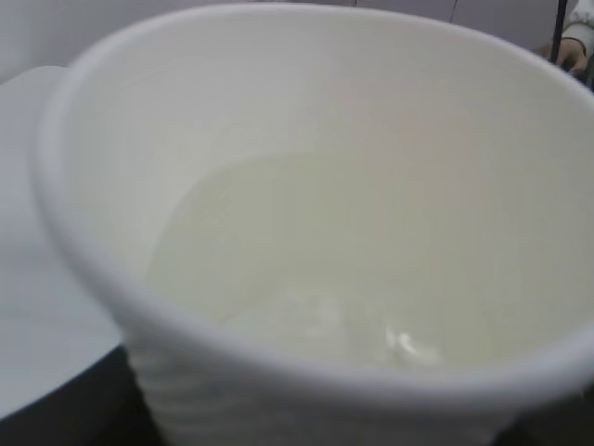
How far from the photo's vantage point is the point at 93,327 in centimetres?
29.7

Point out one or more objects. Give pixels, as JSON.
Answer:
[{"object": "cup", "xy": [277, 101]}, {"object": "water", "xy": [306, 269]}]

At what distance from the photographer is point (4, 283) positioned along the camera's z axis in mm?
322

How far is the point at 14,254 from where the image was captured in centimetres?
34.4

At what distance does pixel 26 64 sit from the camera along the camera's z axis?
0.587 meters

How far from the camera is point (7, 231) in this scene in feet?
1.188

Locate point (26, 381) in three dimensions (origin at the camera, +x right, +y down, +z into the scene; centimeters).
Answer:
(-15.6, 10.0, 26.6)

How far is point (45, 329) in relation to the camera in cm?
29.3

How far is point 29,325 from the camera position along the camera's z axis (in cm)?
29.5

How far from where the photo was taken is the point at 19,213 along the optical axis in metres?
0.379
